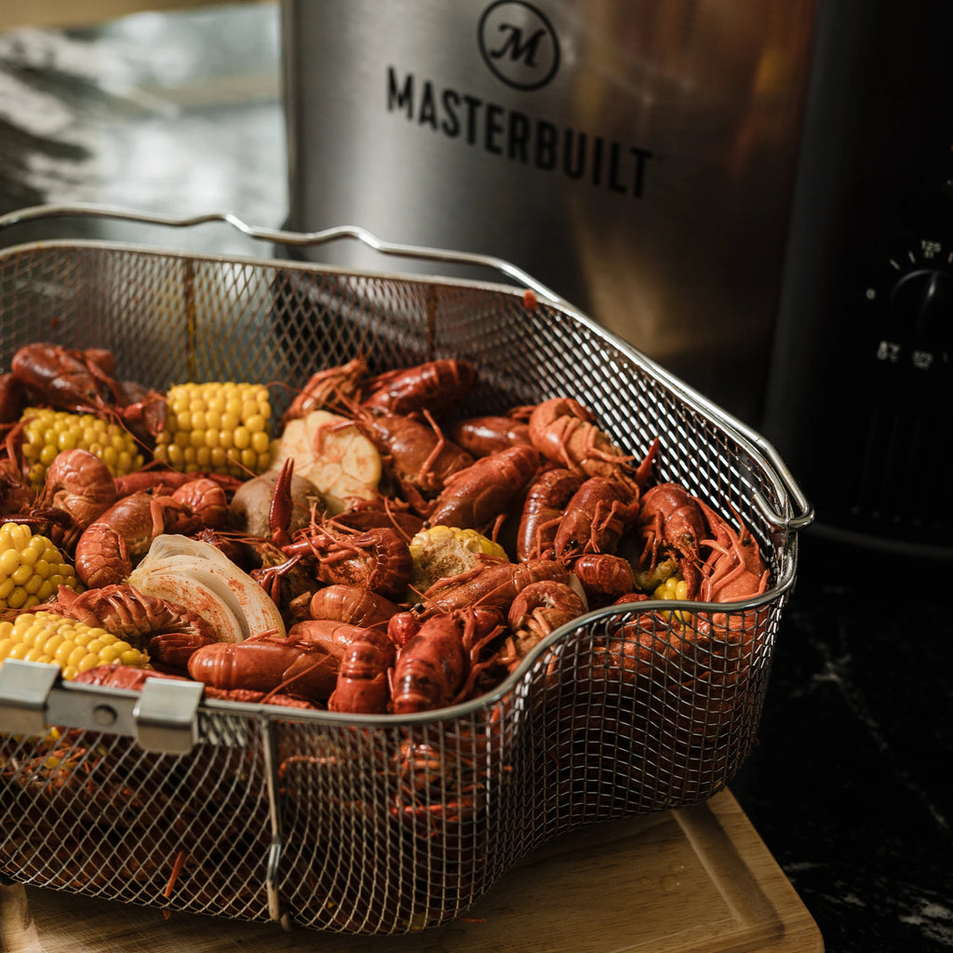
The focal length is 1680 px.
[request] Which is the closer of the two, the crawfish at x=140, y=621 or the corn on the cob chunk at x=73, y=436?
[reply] The crawfish.
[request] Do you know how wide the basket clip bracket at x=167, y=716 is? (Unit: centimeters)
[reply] Roughly 2 cm.
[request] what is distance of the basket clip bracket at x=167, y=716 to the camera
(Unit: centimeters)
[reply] Roughly 60 cm.
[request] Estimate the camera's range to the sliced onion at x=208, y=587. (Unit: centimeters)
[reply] Roughly 76 cm.
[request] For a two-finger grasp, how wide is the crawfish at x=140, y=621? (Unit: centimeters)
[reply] Roughly 2 cm.
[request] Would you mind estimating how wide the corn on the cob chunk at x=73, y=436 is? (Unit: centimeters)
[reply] Roughly 4 cm.
